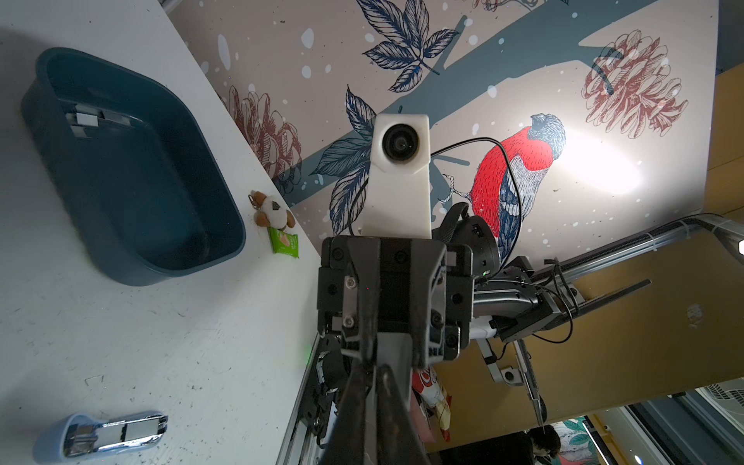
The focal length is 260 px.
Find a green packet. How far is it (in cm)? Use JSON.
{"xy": [285, 243], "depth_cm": 56.3}
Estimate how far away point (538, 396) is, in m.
0.661
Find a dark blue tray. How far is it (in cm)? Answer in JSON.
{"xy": [135, 173], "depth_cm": 34.0}
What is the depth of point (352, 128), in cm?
63.0
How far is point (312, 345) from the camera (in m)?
0.533
